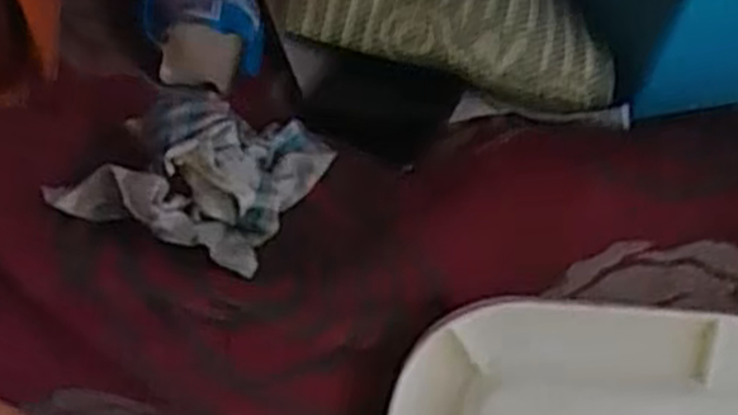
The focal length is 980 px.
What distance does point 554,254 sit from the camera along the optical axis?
52.2cm

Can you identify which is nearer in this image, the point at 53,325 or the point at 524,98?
the point at 53,325

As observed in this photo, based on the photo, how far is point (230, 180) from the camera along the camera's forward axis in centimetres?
47.9

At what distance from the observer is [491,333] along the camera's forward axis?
1.635 ft

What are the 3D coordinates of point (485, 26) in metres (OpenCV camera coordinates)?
(0.069, -0.108, 0.582)

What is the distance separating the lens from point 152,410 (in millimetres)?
501

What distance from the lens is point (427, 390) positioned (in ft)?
1.69

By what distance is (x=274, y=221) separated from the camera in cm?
49.4

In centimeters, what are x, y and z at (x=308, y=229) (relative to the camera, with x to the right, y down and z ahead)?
(-3.1, 1.1, 50.7)

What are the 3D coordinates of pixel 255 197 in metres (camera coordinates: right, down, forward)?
(-0.056, -0.005, 0.484)

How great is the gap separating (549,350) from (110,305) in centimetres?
22.5

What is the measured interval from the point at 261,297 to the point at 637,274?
8.07 inches

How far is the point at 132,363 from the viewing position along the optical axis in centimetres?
49.2

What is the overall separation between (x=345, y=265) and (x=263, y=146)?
0.261 feet

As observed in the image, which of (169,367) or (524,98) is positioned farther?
(524,98)

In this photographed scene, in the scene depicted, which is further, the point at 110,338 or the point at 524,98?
the point at 524,98

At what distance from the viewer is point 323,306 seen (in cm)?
48.6

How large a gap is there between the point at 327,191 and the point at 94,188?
12.2 cm

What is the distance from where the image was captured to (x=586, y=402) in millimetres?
508

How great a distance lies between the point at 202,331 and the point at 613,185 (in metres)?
0.23

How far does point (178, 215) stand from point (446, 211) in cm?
13.8
